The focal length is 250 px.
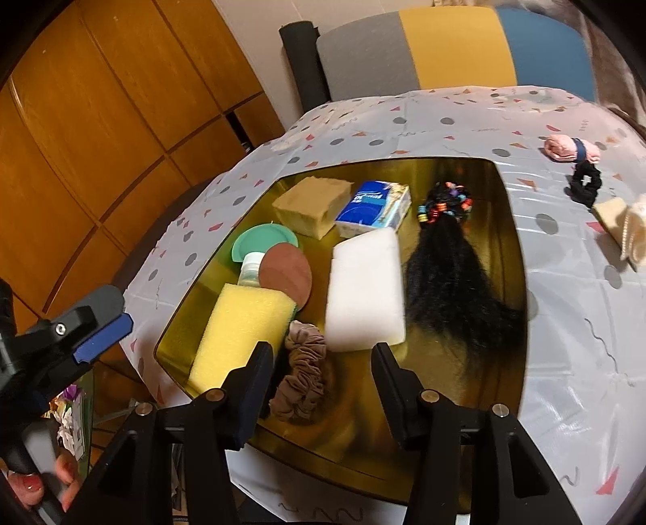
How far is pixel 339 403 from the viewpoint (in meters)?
0.159

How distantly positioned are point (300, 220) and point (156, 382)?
0.889 ft

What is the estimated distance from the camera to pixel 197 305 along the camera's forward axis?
9.23 inches

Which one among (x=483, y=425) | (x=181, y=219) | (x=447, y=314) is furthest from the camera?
(x=181, y=219)

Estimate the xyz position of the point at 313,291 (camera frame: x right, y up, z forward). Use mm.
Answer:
(-7, -9, 229)

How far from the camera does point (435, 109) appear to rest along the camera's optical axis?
1.360ft

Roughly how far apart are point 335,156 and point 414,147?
0.143 metres

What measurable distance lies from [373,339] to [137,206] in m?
0.931

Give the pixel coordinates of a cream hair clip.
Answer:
(629,220)

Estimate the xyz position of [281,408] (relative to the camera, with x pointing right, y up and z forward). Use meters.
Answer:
(-0.026, -0.081, 0.144)

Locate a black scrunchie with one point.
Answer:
(586, 182)

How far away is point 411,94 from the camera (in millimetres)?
638

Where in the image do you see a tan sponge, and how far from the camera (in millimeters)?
[311, 202], 246 millimeters

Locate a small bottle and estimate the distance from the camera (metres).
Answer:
(250, 271), 0.236 metres

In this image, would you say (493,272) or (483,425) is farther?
(493,272)

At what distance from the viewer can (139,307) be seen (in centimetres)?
37.7

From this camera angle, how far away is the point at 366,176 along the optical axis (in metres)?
0.265

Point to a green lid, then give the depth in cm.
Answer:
(263,242), 25.7 cm

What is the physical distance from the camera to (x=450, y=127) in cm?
36.2

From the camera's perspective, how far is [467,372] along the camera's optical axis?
0.136m

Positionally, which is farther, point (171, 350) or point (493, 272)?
point (171, 350)

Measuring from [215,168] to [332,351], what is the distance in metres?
1.094

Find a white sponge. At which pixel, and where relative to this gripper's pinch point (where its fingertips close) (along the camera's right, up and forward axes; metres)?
(365,291), offset (0.031, 0.030, 0.046)
